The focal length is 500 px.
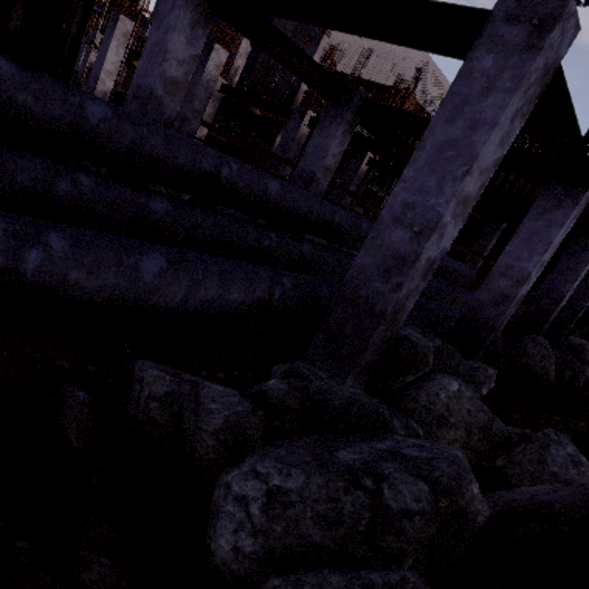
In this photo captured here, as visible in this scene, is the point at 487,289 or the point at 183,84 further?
the point at 487,289

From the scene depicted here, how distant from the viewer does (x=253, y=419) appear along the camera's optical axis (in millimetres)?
2860

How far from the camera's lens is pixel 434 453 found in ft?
8.40

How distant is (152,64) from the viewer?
7.63 meters

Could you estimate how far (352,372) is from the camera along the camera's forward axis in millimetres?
5492

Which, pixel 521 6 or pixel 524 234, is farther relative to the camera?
pixel 524 234

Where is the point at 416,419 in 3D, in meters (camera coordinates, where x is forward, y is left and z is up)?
(5.58, -1.28, -1.37)

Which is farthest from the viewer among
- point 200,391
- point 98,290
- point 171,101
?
point 171,101

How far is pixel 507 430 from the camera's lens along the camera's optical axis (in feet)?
18.7

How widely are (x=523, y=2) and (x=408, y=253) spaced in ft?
7.86

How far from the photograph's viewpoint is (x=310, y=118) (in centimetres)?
1840

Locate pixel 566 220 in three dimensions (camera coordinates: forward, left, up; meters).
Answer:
(9.14, -4.48, 1.21)

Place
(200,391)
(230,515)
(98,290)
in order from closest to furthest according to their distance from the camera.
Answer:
1. (230,515)
2. (200,391)
3. (98,290)

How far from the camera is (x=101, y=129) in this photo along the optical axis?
199 inches

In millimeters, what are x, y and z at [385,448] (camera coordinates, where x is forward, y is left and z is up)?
(2592, -447, -793)

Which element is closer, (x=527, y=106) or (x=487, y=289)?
(x=527, y=106)

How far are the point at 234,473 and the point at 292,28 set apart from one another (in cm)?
4932

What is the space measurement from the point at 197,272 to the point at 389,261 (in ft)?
6.52

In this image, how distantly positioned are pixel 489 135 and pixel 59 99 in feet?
13.4

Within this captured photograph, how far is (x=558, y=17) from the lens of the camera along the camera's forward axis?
4.74 meters

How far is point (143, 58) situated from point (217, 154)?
8.23ft

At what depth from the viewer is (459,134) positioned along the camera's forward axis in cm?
509

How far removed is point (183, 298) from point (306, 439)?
2.62m
